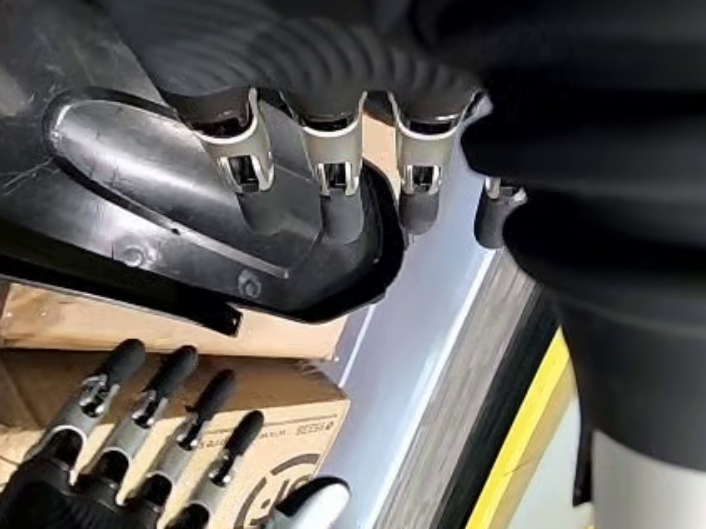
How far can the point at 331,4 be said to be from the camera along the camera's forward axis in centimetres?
7.6

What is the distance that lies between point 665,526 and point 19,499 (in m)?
0.198

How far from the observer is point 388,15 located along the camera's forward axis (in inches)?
2.61

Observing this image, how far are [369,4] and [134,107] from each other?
24.3 centimetres

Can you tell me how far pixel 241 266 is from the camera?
36.7cm

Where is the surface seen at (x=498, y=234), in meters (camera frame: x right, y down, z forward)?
(0.043, -0.009, 0.158)

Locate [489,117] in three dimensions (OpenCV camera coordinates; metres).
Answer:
(0.017, -0.018, 0.069)

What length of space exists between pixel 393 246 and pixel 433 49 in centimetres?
38.4

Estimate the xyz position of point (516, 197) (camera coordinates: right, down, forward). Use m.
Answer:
(0.044, -0.017, 0.144)

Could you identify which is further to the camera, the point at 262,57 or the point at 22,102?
the point at 22,102

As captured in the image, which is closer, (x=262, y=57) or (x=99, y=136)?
(x=262, y=57)

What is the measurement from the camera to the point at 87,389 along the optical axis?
8.60 inches

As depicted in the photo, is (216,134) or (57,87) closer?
(216,134)

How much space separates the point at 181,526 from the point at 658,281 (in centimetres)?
22.8

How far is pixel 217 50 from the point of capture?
0.295ft

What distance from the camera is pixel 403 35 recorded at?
0.071m

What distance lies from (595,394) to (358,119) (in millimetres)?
98

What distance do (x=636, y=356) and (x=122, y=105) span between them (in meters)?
0.277

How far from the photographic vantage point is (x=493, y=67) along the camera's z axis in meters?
0.061

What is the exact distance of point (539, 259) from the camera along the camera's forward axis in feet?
0.212

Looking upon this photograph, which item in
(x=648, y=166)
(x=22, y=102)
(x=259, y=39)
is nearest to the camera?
(x=648, y=166)

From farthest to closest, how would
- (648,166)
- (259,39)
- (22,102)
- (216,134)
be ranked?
1. (22,102)
2. (216,134)
3. (259,39)
4. (648,166)

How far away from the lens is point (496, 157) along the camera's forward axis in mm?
66
